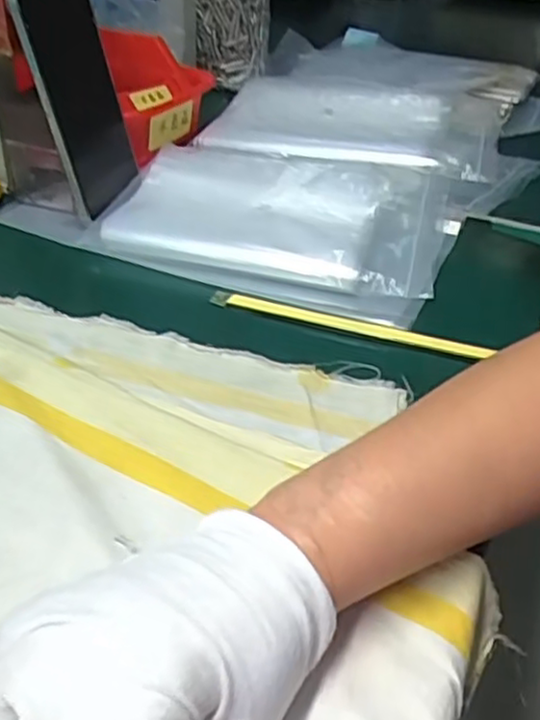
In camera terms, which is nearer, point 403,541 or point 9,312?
point 403,541

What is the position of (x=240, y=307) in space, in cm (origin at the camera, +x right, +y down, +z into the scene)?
(-2.0, -3.4, 46.9)

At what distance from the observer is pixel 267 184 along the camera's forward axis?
0.563 m

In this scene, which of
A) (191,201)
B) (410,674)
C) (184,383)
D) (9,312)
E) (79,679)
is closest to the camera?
(79,679)

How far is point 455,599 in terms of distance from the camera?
0.304 meters

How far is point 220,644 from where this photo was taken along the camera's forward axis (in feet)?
0.721

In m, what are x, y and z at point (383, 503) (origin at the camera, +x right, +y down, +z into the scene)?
(0.043, 0.055, 0.272)

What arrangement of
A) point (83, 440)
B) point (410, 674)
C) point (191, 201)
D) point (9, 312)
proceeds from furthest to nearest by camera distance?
point (191, 201) > point (9, 312) > point (83, 440) > point (410, 674)

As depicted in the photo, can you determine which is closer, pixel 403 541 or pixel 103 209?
pixel 403 541

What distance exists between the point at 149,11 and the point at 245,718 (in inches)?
26.45

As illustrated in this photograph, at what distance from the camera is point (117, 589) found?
0.231 meters

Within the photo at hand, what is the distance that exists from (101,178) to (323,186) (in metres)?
0.169

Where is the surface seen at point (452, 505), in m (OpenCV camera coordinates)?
(0.072, 0.057, 0.280)

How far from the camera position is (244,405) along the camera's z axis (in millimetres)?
394

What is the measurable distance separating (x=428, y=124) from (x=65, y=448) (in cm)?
47.0

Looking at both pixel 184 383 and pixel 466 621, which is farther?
pixel 184 383

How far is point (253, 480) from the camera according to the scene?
1.141ft

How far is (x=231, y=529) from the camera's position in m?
0.265

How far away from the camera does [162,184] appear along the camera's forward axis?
55.0cm

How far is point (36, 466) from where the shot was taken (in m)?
0.345

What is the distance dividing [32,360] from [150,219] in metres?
0.154

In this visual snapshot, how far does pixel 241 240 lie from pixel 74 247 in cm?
12.2

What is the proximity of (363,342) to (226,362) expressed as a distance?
0.090 metres
